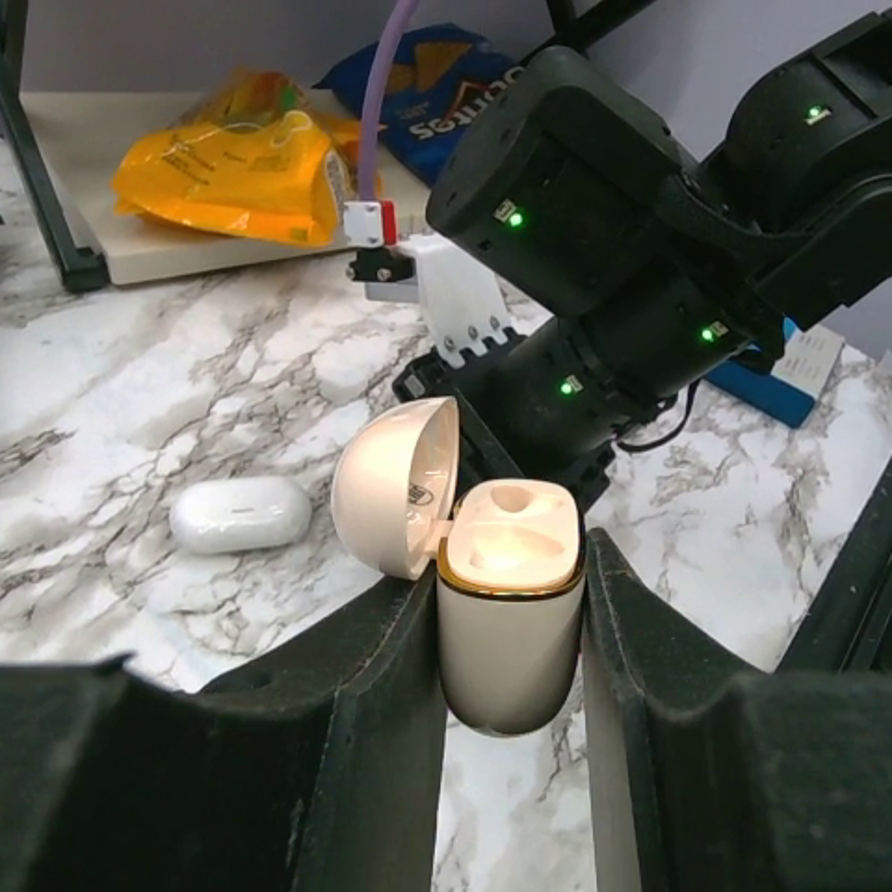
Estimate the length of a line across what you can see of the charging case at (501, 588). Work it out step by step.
Actual size: about 5.0 cm
Edge pixels: (387, 413), (567, 688)
Size in pixels = sqrt((567 - 387)^2 + (688 - 413)^2) = 329 px
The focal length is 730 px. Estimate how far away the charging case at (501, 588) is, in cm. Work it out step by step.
Depth = focal length * actual size / size in pixels = 730 * 5.0 / 329 = 11.1 cm
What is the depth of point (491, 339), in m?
0.340
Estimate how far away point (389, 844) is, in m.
0.081
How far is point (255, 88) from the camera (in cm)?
51.8
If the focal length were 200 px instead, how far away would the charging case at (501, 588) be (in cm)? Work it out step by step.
Depth = focal length * actual size / size in pixels = 200 * 5.0 / 329 = 3.0 cm
